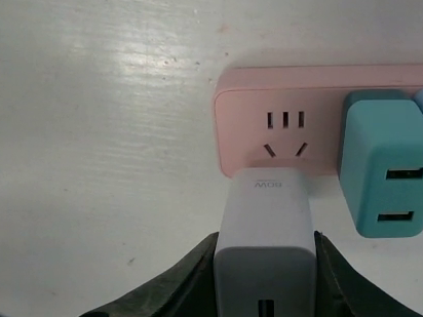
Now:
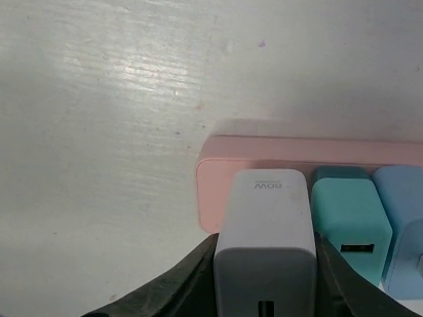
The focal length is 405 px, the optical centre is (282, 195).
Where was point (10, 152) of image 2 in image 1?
[9, 93]
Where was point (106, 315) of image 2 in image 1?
on the gripper
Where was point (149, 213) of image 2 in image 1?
[167, 161]
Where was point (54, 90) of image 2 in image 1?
[56, 15]
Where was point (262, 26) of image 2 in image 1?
out of view
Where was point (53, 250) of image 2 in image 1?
[62, 209]
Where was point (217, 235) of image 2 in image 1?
on the gripper
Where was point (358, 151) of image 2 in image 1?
[400, 72]
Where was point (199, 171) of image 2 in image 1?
[228, 98]
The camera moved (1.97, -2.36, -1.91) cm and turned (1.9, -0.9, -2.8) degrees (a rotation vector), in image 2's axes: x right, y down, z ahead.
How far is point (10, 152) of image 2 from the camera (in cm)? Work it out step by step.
In image 1: (9, 93)
Lens distortion: small
With the camera's turn undone = (9, 93) rotated by (-1.9, 0.9, 2.8) degrees = (25, 95)
Disparity in y = 95 - 152 = -57 px
Pixels from centre = 95 - 195 = -100 px
Depth = (focal length * move down - pixels from centre * move ahead) / disparity = (405 * (-2.36) - (-100) * (-1.91)) / (-57) = (-955.8 - 191) / (-57) = -1146.8 / (-57) = 20.1 cm
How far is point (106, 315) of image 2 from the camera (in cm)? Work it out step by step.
In image 1: it moves with the camera, so can't triangulate
Depth: about 7.7 cm
